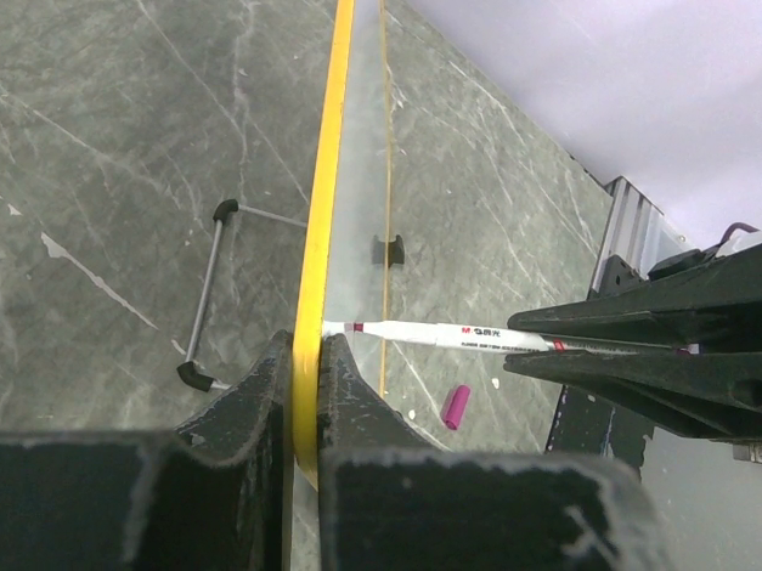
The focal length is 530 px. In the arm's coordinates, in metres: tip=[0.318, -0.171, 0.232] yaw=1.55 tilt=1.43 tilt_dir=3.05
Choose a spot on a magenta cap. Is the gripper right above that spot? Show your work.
Magenta cap: pixel (459, 395)
Going straight down, the gripper lands at: (313, 344)
Offset right in the picture ≈ 0.240 m
Offset up in the picture ≈ 0.085 m (measured parallel to the ground, though from here the point appears below the landing spot)
Picture right, in the arm's axes = (cos(yaw), sin(yaw)) = (cos(1.55), sin(1.55)) = (0.021, 1.000)
Picture up, in the arm's axes = (-sin(yaw), cos(yaw)) = (-1.000, 0.021)
Move = offset right · picture right + offset up · picture up = 0.240 · (0.021, 1.000) + 0.085 · (-1.000, 0.021) = (-0.080, 0.242) m
Goal = tip + move = (0.318, -0.171) + (-0.080, 0.242) = (0.238, 0.071) m
Distance to move = √((-0.080)² + 0.242²) = 0.255 m
Lined up (within 0.02 m)? 0.255 ≥ 0.02, so no
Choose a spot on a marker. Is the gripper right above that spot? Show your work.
Marker: pixel (502, 340)
Going straight down, the gripper lands at: (313, 344)
Offset right in the picture ≈ 0.087 m
Offset up in the picture ≈ 0.024 m
Picture right, in the arm's axes = (cos(yaw), sin(yaw)) = (cos(1.55), sin(1.55)) = (0.021, 1.000)
Picture up, in the arm's axes = (-sin(yaw), cos(yaw)) = (-1.000, 0.021)
Move = offset right · picture right + offset up · picture up = 0.087 · (0.021, 1.000) + 0.024 · (-1.000, 0.021) = (-0.022, 0.088) m
Goal = tip + move = (0.318, -0.171) + (-0.022, 0.088) = (0.296, -0.083) m
Distance to move = √((-0.022)² + 0.088²) = 0.091 m
Lined up (within 0.02 m)? 0.091 ≥ 0.02, so no
